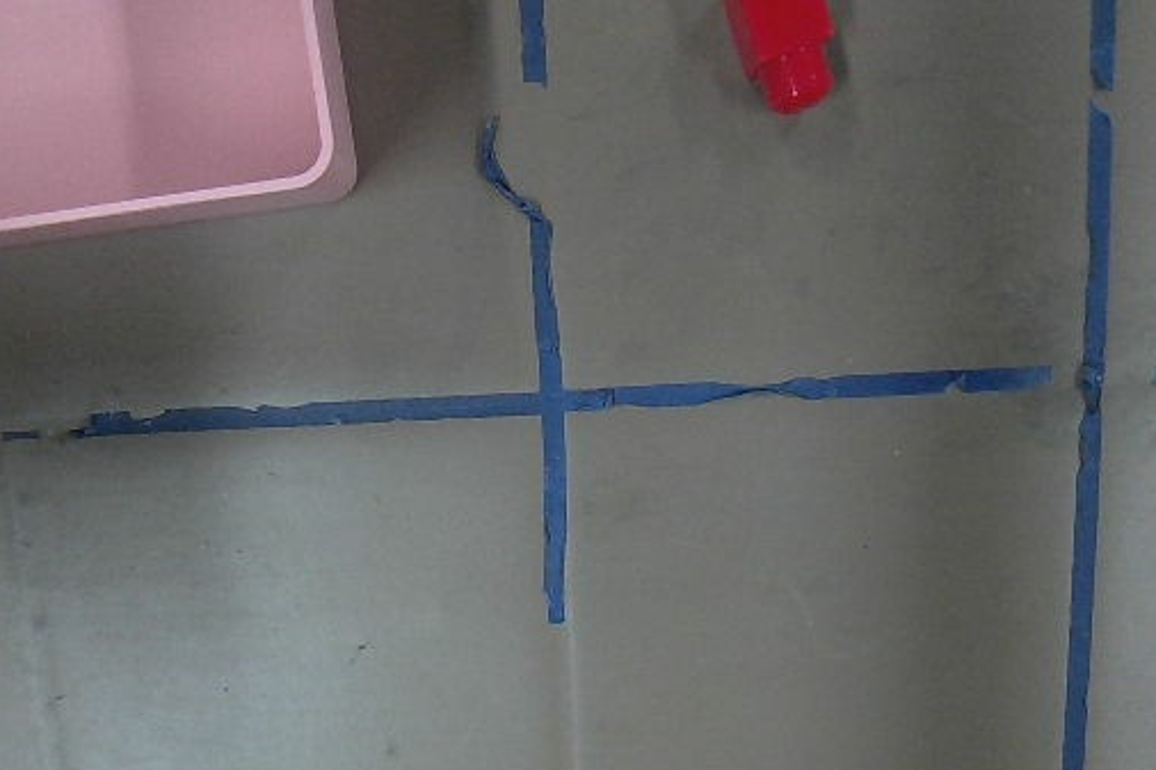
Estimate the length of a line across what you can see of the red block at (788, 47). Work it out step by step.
Physical size ~ 3.6 cm
Opposite edges: (736, 47), (828, 47)
Size in the image = 828 - 736 = 92 px
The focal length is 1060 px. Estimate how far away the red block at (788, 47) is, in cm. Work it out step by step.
Depth = focal length * physical size / size in the image = 1060 * 3.6 / 92 = 41.5 cm
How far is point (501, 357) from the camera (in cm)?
46.8
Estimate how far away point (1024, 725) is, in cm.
49.2
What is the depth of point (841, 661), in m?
0.489
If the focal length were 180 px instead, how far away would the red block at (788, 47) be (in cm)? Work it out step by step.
Depth = focal length * physical size / size in the image = 180 * 3.6 / 92 = 7.0 cm
